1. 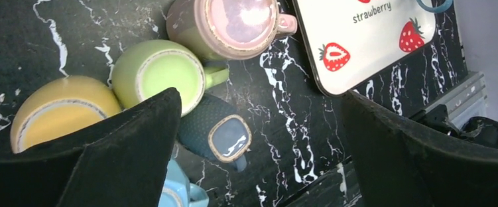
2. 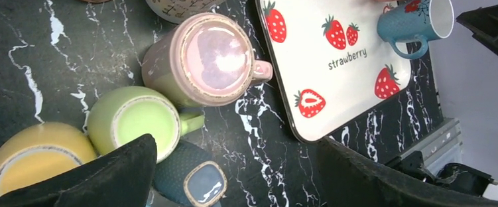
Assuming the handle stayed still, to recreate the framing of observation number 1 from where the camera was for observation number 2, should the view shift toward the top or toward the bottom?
toward the bottom
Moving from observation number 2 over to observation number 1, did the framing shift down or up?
down
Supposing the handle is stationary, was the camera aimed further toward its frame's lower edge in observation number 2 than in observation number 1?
no
